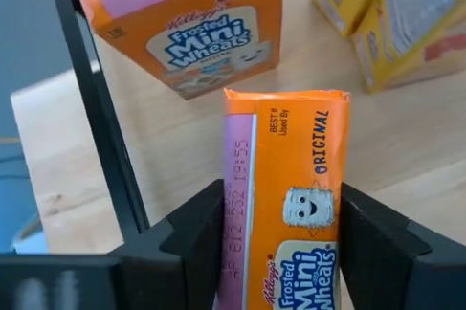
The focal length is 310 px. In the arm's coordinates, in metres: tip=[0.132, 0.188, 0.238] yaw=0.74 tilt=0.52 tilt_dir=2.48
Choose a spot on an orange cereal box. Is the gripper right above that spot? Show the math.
Orange cereal box: at (285, 127)
Going straight down, the gripper lands at: (281, 194)
Error right in the picture ≈ 0.001 m
Error up in the picture ≈ 0.018 m
Picture right, in the arm's axes = (cos(yaw), sin(yaw)) = (cos(0.74), sin(0.74)) = (0.738, 0.674)
Picture up, in the arm's axes = (-sin(yaw), cos(yaw)) = (-0.674, 0.738)
Move = error right × picture right + error up × picture up = 0.001 × (0.738, 0.674) + 0.018 × (-0.674, 0.738) = (-0.011, 0.014) m
Target = tip + move = (0.132, 0.188) + (-0.011, 0.014) = (0.121, 0.202) m
Length of the move = √((-0.011)² + 0.014²) = 0.018 m
Lined up (within 0.02 m)? 0.018 < 0.02, so yes
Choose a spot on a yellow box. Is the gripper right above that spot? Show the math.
Yellow box: at (449, 11)
Going straight down, the gripper lands at: (281, 194)
Error right in the picture ≈ 0.060 m
Error up in the picture ≈ 0.064 m
Picture right, in the arm's axes = (cos(yaw), sin(yaw)) = (cos(0.74), sin(0.74)) = (0.738, 0.674)
Picture up, in the arm's axes = (-sin(yaw), cos(yaw)) = (-0.674, 0.738)
Move = error right × picture right + error up × picture up = 0.060 × (0.738, 0.674) + 0.064 × (-0.674, 0.738) = (0.001, 0.088) m
Target = tip + move = (0.132, 0.188) + (0.001, 0.088) = (0.133, 0.276) m
Length of the move = √(0.001² + 0.088²) = 0.088 m
Lined up (within 0.02 m)? 0.088 ≥ 0.02, so no
